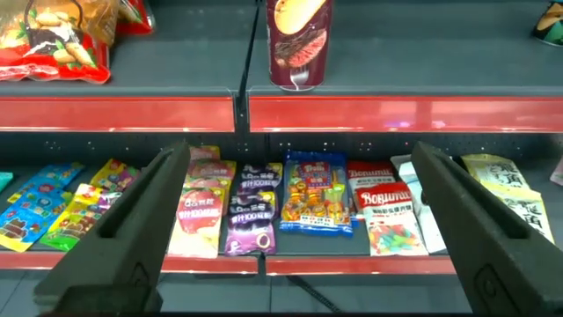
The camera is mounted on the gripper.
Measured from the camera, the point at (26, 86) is 336 mm away.
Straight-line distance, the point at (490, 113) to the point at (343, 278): 784 mm.
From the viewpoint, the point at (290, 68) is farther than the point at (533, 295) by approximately 238 mm.
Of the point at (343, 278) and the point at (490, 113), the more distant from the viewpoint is the point at (343, 278).
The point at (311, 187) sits 699 mm from the camera.
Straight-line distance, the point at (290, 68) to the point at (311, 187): 429 mm.
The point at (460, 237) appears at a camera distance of 93 mm.
